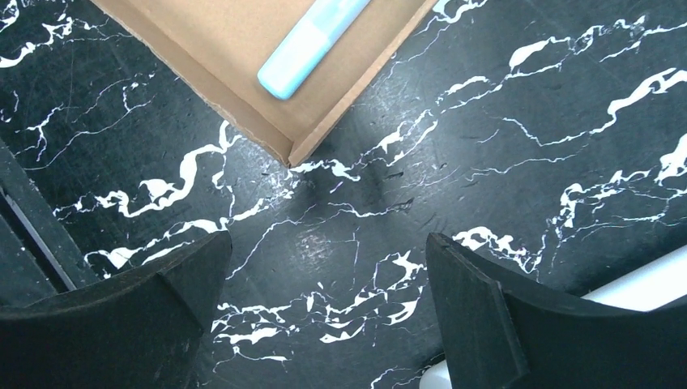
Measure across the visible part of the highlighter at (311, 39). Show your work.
Real size ≈ 2.3 cm
Endpoints: (295, 26), (327, 52)
Size in the image = √((327 − 295)² + (52 − 26)²) = 41 px
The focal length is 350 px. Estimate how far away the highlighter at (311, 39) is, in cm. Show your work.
Distance = focal length × real size / size in the image = 350 × 2.3 / 41 = 19.6 cm
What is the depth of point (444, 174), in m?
0.240
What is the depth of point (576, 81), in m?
0.225
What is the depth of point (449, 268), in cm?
11.7
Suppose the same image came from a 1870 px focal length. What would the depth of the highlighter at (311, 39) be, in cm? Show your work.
Distance = focal length × real size / size in the image = 1870 × 2.3 / 41 = 104.9 cm
